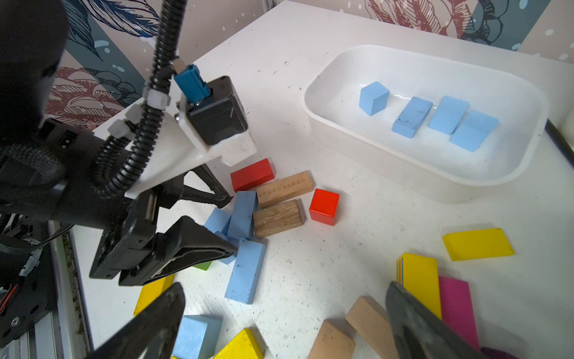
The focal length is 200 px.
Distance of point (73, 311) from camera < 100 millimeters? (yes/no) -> no
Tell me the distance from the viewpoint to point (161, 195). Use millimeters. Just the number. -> 150
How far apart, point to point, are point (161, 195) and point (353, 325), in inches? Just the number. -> 7.7
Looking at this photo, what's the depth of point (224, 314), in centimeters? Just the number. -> 22.4
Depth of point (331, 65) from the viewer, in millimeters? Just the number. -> 311
